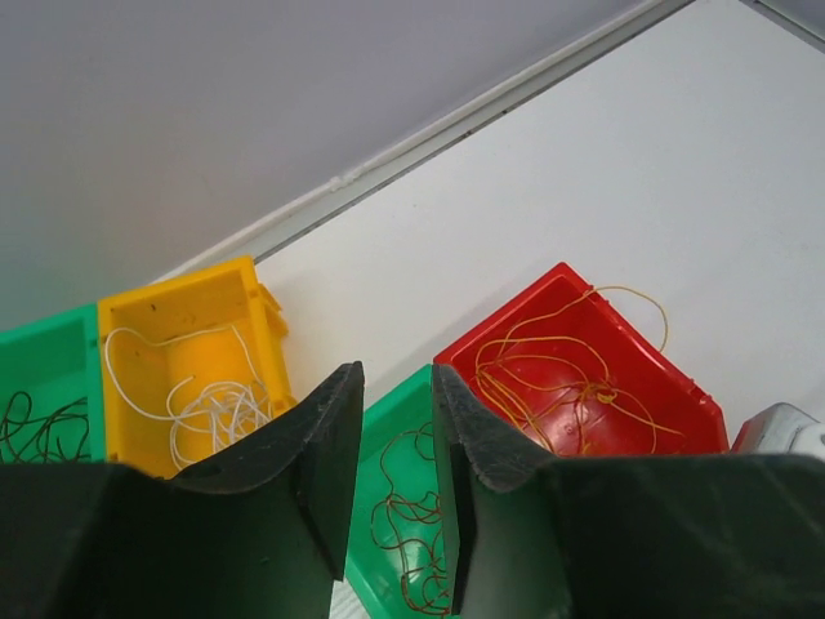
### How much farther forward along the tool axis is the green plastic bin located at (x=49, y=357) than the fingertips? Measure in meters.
Looks like 0.143 meters.

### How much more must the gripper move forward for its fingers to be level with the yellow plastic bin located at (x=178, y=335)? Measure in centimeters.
18.3 centimeters along the approach axis.

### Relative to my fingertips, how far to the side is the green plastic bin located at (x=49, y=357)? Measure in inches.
Looks like 11.2 inches to the left.

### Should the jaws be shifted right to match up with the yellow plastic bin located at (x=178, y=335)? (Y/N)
N.

